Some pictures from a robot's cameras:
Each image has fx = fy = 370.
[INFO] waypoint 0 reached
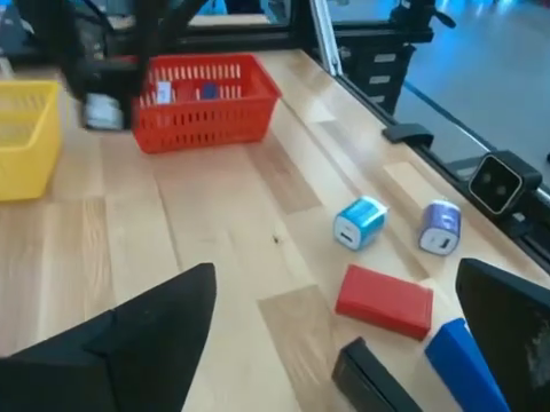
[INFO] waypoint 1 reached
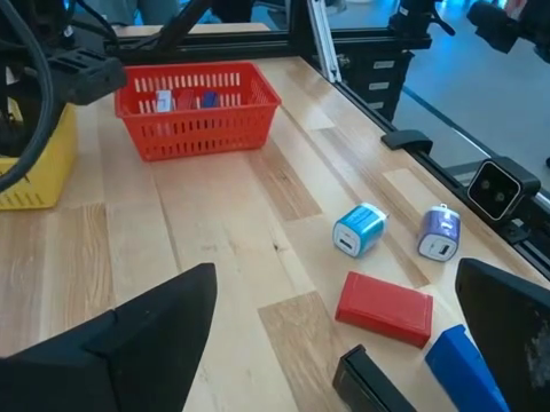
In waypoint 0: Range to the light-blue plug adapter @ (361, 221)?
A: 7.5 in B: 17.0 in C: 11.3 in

C

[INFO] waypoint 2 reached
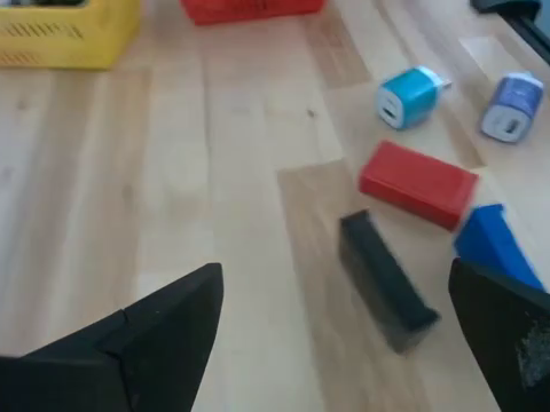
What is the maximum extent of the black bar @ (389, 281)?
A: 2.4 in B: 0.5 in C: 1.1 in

A

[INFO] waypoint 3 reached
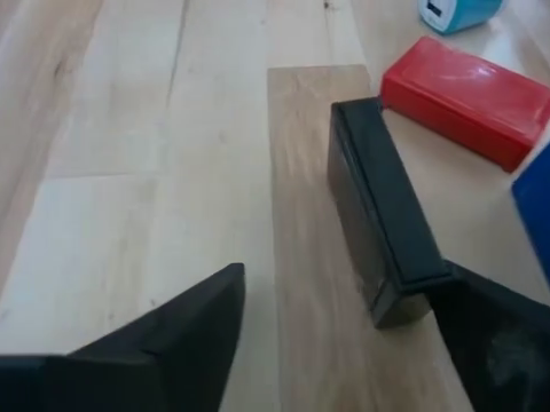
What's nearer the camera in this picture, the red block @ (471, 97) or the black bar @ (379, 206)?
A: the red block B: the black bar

B

